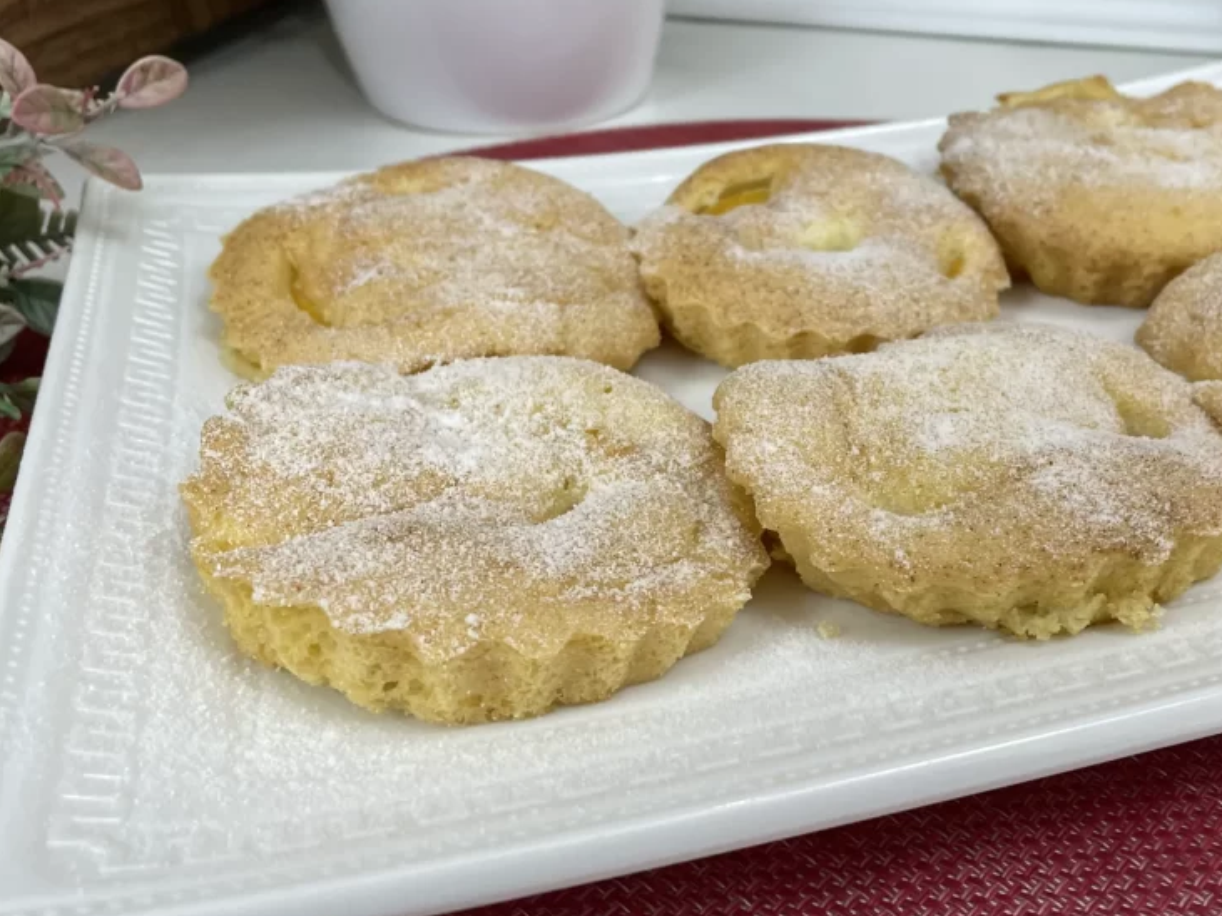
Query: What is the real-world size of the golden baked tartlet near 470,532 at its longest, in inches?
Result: 3.9
